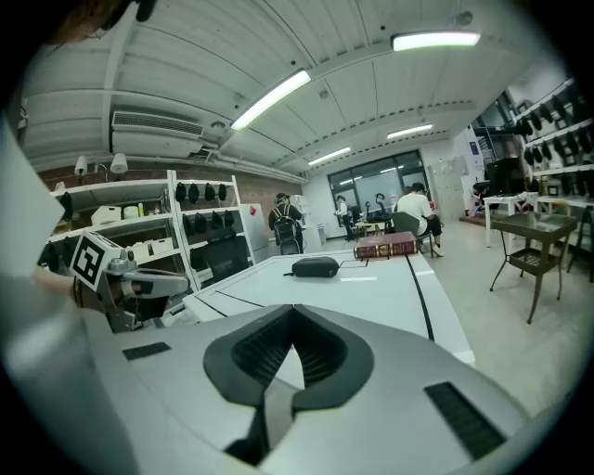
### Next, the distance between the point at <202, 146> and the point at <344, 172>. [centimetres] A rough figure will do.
roughly 440 centimetres

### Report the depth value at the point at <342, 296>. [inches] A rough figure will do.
12 inches from the camera.

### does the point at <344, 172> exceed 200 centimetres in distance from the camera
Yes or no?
Yes.

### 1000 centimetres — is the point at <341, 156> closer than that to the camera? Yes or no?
Yes.

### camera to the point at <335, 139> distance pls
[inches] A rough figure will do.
Around 119 inches.

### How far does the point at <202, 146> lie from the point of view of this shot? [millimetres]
The camera is 1935 millimetres from the point at <202, 146>.

